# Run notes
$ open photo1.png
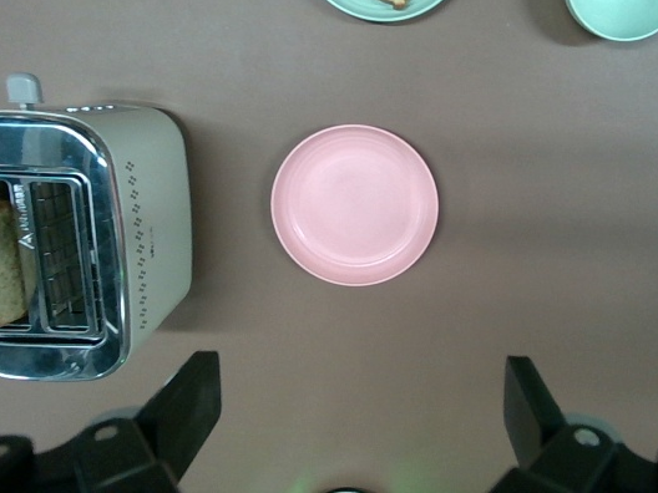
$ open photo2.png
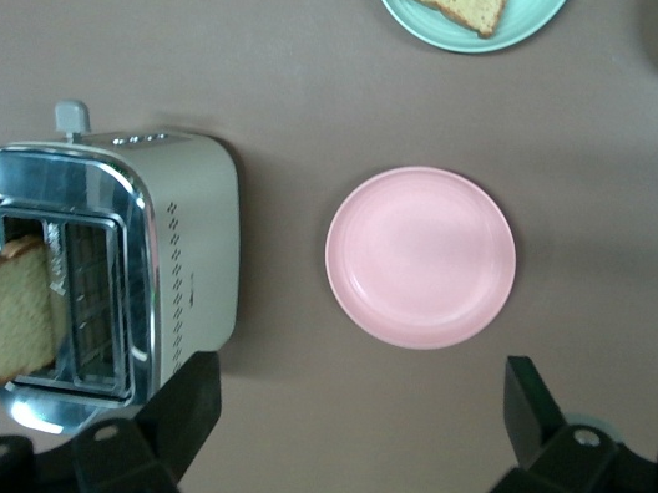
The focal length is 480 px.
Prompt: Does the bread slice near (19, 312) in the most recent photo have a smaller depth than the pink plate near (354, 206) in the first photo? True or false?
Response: True.

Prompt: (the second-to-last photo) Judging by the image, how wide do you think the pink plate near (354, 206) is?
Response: 7.9 inches.

